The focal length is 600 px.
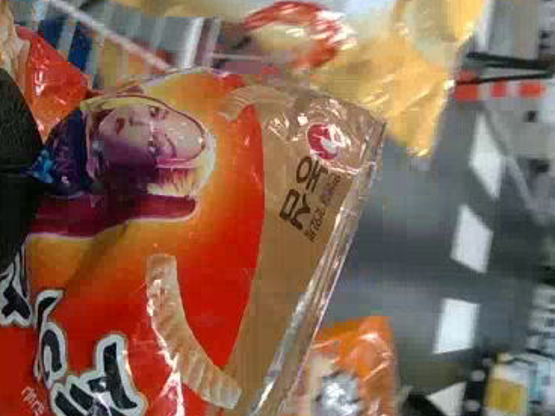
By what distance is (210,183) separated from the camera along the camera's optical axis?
0.454 feet

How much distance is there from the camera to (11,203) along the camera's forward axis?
14.4 centimetres

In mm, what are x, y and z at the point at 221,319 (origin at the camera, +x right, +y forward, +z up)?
(-13, 135, -25)

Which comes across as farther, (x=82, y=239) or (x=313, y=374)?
(x=313, y=374)

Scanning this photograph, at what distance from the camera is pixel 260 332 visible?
0.138m

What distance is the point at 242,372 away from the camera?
13.6 centimetres

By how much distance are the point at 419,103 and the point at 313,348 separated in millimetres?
144

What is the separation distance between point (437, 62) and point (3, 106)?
9.82 inches

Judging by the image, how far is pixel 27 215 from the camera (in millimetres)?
149

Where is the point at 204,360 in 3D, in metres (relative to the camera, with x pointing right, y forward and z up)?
(-0.016, 0.132, -0.033)

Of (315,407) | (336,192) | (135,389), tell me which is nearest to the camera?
(135,389)

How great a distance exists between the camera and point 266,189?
141 millimetres

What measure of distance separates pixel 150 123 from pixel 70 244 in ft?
0.118

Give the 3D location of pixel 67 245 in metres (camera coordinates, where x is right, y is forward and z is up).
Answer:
(-0.051, 0.144, -0.009)

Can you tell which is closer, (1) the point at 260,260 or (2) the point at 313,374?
(1) the point at 260,260

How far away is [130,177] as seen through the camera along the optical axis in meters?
0.140

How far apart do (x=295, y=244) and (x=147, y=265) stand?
35 millimetres

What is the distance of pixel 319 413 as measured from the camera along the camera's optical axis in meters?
0.302

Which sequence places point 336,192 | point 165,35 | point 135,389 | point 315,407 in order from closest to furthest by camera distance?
point 135,389 → point 336,192 → point 315,407 → point 165,35

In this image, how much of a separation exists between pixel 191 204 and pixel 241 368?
0.126ft

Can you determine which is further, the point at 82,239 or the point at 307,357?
the point at 307,357

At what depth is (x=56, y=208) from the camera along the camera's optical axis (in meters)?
0.150

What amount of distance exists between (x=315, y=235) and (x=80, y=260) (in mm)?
56
